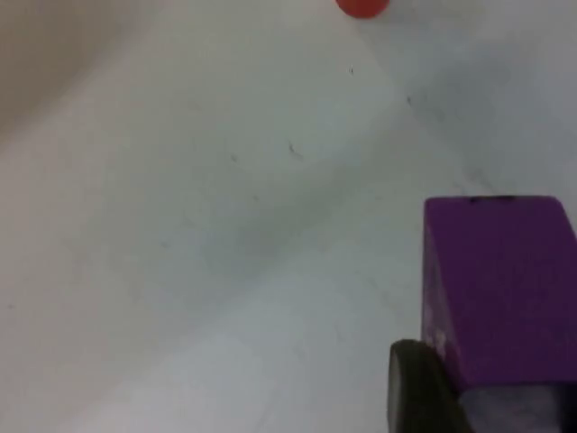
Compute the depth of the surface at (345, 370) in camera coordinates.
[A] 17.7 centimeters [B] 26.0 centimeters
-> B
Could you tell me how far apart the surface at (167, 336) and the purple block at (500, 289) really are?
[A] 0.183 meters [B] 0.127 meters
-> A
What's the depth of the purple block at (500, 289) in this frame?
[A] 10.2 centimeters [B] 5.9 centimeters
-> A
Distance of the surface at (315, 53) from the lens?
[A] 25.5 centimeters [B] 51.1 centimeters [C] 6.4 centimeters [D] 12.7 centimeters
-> A
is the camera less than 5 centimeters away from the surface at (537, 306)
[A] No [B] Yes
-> A
